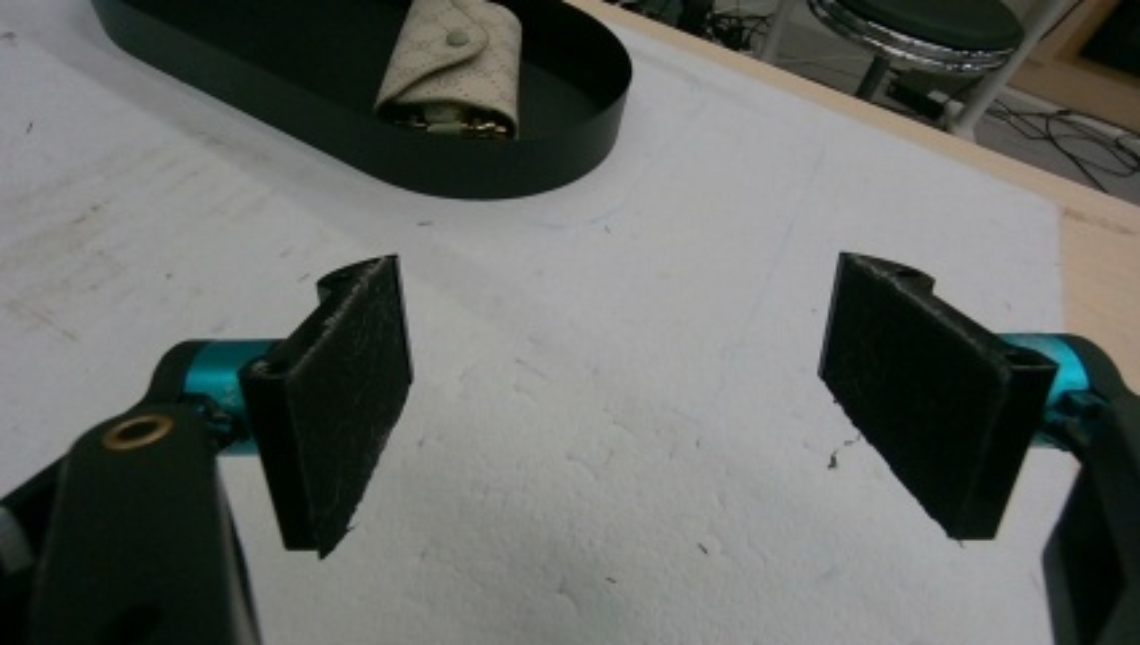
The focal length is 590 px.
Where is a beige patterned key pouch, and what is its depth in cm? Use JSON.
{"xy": [450, 90], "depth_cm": 25.4}
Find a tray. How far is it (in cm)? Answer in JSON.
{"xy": [286, 57], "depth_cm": 30.3}
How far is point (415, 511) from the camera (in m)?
0.164
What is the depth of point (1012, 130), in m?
1.840
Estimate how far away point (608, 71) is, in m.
0.310
